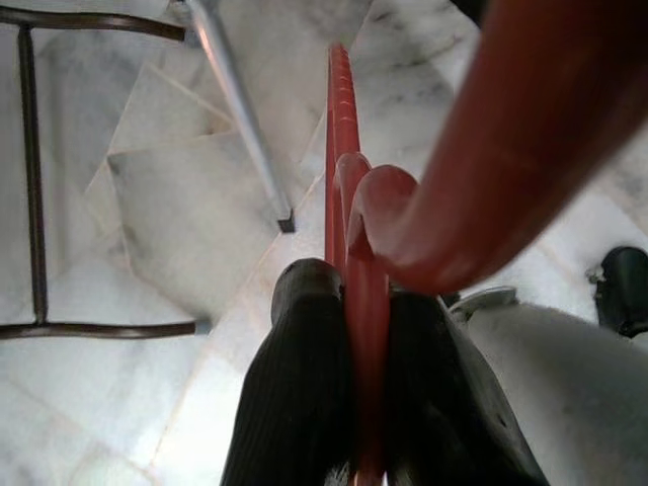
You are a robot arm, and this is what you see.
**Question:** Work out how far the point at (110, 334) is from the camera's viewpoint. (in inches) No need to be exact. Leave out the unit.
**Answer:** 23

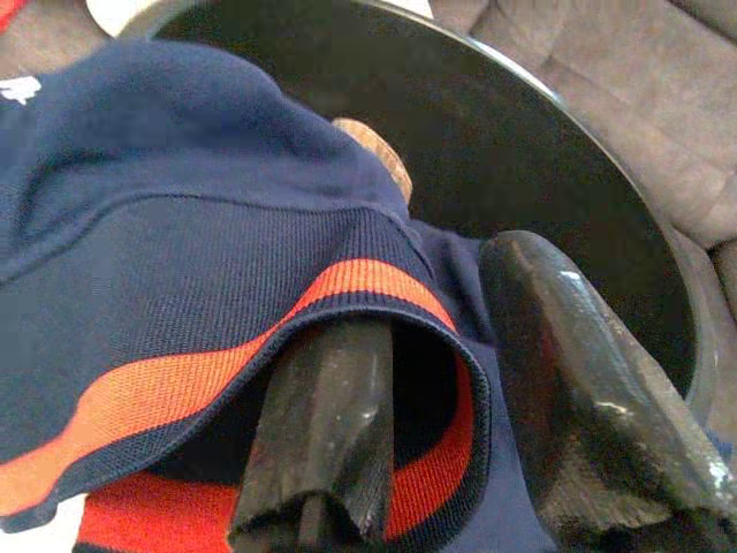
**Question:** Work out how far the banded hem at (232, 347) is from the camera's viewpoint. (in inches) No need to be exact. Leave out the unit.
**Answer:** 3

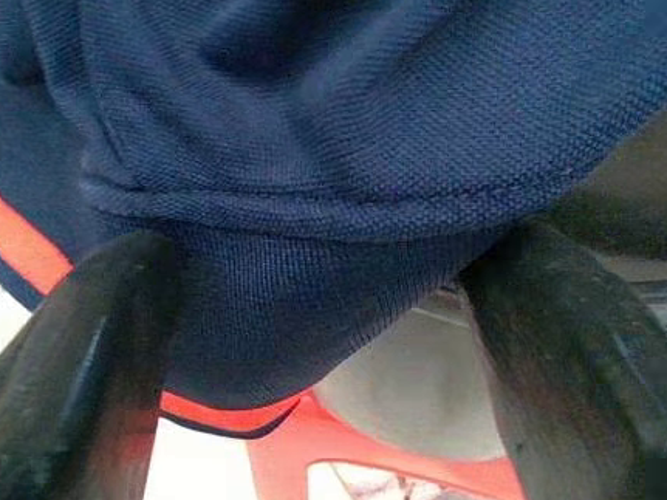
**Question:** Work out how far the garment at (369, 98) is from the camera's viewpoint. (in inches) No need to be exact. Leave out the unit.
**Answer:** 3

